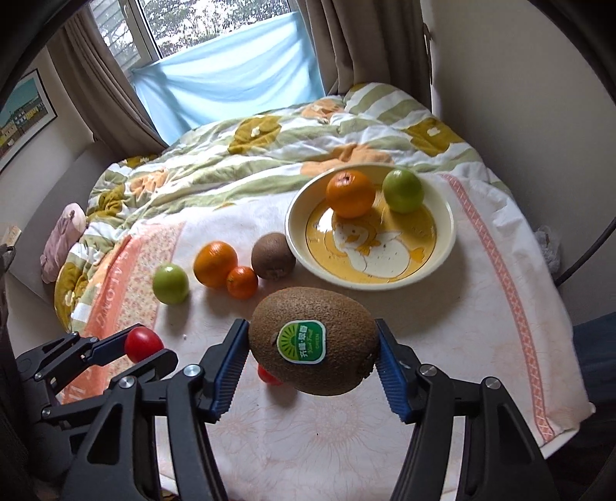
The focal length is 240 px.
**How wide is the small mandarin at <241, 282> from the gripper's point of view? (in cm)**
About 3.6 cm

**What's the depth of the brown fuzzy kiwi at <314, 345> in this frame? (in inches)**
About 3.4 in

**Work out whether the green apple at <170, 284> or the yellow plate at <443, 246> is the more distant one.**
The green apple

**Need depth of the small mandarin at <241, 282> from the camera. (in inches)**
About 9.7 in

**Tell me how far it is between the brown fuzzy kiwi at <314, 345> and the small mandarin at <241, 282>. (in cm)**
About 17.7 cm

